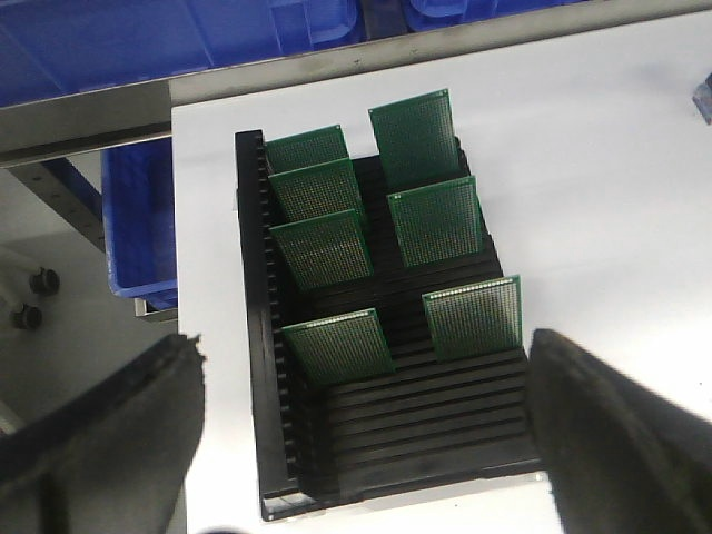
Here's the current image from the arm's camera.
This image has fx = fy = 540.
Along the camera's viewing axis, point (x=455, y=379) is 14.8 inches out.
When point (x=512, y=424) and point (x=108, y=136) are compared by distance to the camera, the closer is point (x=512, y=424).
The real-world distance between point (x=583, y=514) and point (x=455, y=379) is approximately 11.5 inches.
